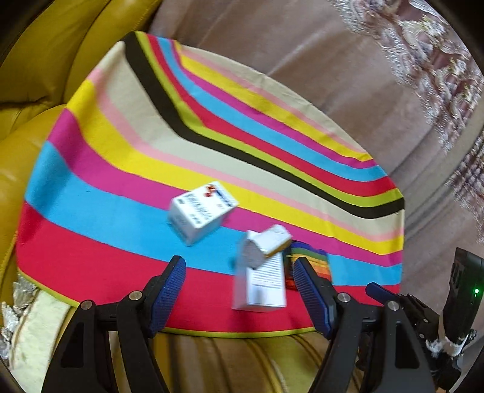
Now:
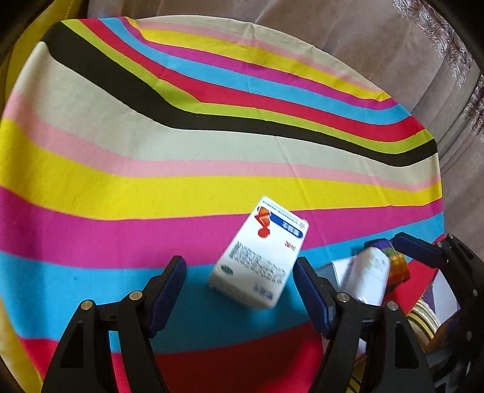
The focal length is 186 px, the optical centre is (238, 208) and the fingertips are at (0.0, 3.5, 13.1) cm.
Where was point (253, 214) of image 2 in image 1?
[206, 185]
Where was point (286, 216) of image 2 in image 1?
[225, 193]
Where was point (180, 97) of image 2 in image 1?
[191, 118]
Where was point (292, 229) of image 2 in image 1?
[225, 200]
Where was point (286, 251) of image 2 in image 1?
[216, 208]
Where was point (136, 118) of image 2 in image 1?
[158, 122]
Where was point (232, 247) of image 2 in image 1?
[187, 194]
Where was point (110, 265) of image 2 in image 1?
[112, 192]
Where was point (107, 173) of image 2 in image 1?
[131, 146]
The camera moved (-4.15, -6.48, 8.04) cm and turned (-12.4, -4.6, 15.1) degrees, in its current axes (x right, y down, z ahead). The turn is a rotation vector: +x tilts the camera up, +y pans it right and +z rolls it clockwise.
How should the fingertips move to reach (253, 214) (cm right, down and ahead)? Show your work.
Same point in image 1: (206, 185)
Lens distortion: small
Corrected for the turn = (206, 185) rotated by (12.4, 4.6, -15.1) degrees = (210, 151)
Shift in y = 151 - 214 = -63 px
Pixels from centre = 151 - 208 = -57 px
Depth = (focal length * move down - pixels from centre * move ahead) / shift = (186 * (-6.48) - (-57) * 8.04) / (-63) = (-1205.28 - (-458.28)) / (-63) = -747 / (-63) = 11.9 cm
Right of the camera = (x - centre x) * depth / focal length = (253 - 238) * 11.9 / 186 = 1.0 cm
Down from the camera = (y - centre y) * depth / focal length = (214 - 208) * 11.9 / 186 = 0.4 cm
Offset = (right, down, depth) - fingertips = (1.0, 0.4, 11.9) - (0.0, 3.5, 13.1) = (1.0, -3.1, -1.2) cm
Between the fingers? no
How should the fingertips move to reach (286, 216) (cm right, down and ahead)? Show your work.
Same point in image 1: (225, 193)
Lens distortion: small
Corrected for the turn = (225, 193) rotated by (12.4, 4.6, -15.1) degrees = (231, 154)
Shift in y = 154 - 216 = -62 px
Pixels from centre = 154 - 208 = -54 px
Depth = (focal length * move down - pixels from centre * move ahead) / shift = (186 * (-6.48) - (-54) * 8.04) / (-62) = (-1205.28 - (-434.16)) / (-62) = -771.12 / (-62) = 12.4 cm
Right of the camera = (x - centre x) * depth / focal length = (286 - 238) * 12.4 / 186 = 3.2 cm
Down from the camera = (y - centre y) * depth / focal length = (216 - 208) * 12.4 / 186 = 0.5 cm
Offset = (right, down, depth) - fingertips = (3.2, 0.5, 12.4) - (0.0, 3.5, 13.1) = (3.2, -3.0, -0.7) cm
Between the fingers? no
